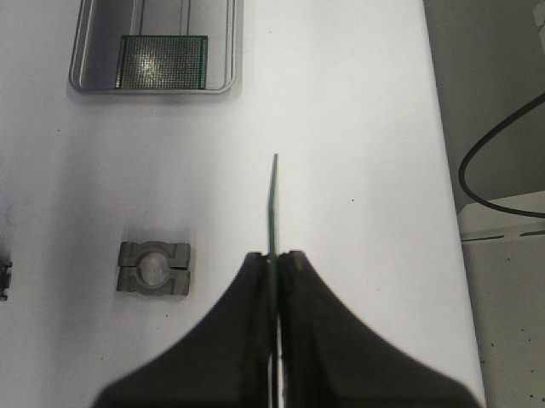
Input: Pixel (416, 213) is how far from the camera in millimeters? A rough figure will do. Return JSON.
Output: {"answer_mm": 339}
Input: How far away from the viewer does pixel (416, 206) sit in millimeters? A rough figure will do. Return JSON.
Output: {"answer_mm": 341}
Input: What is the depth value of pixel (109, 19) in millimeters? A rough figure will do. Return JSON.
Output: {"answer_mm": 392}
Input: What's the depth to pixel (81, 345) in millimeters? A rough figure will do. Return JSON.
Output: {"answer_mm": 310}
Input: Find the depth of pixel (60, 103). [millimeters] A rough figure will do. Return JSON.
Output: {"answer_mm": 369}
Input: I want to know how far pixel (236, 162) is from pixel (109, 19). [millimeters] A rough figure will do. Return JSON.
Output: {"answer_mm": 185}
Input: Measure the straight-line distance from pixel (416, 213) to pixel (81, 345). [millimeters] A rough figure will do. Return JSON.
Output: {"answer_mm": 276}
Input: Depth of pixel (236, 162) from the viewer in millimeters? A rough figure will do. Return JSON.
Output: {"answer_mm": 353}
